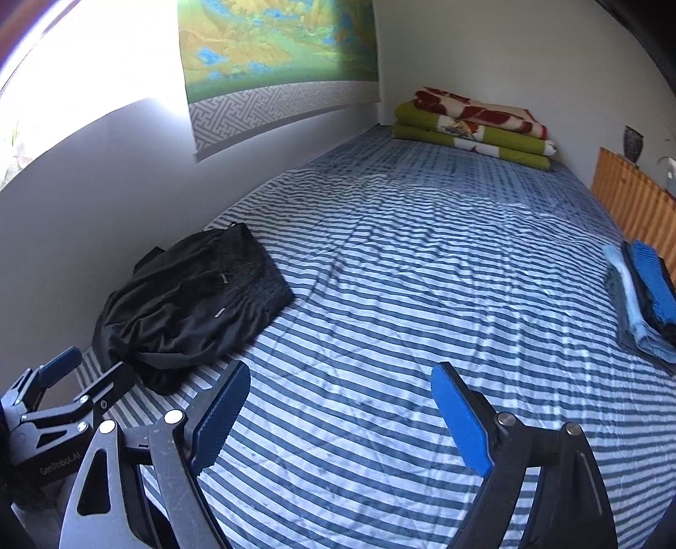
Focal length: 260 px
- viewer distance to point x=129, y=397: 32 centimetres
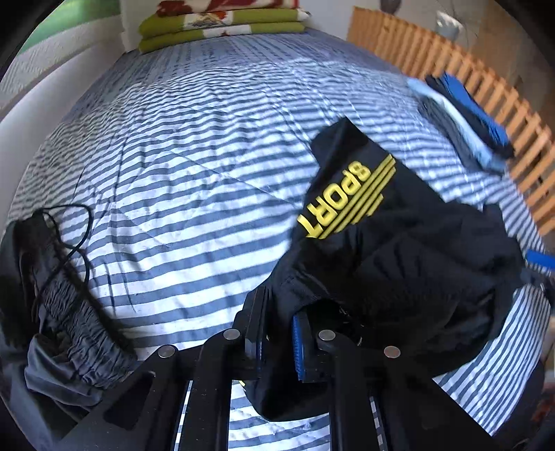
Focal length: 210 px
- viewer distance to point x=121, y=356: 11 centimetres
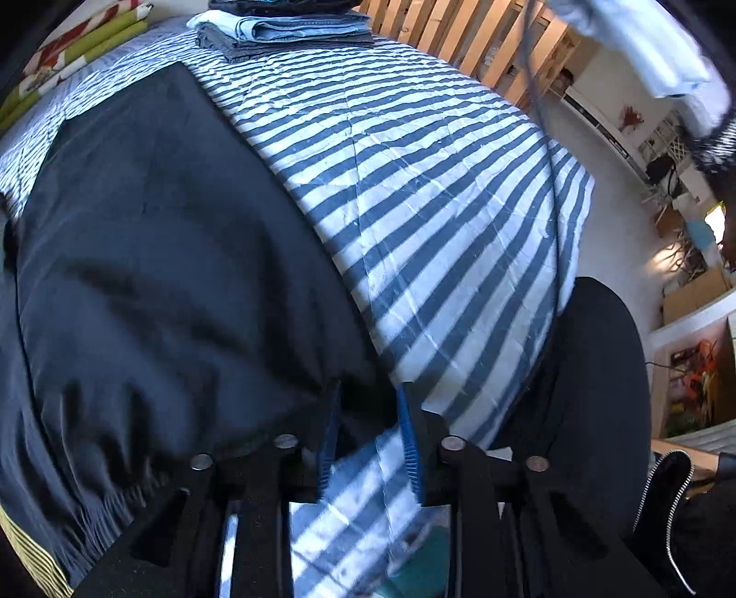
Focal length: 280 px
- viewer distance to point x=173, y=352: 11 centimetres
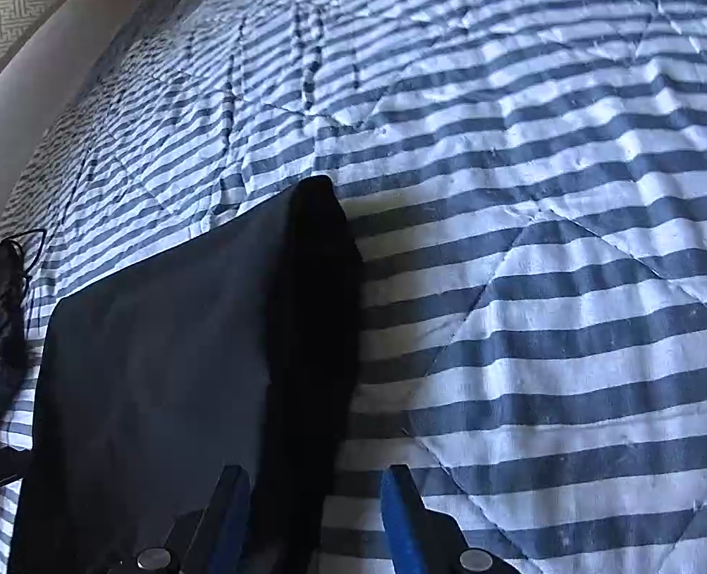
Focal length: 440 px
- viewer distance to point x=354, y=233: 19 centimetres
